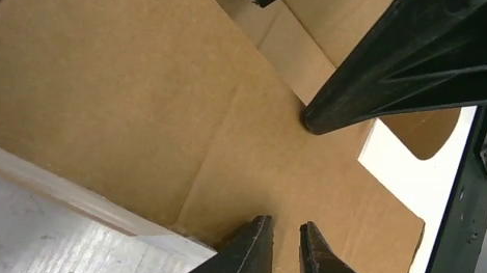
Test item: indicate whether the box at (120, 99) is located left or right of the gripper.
Left.
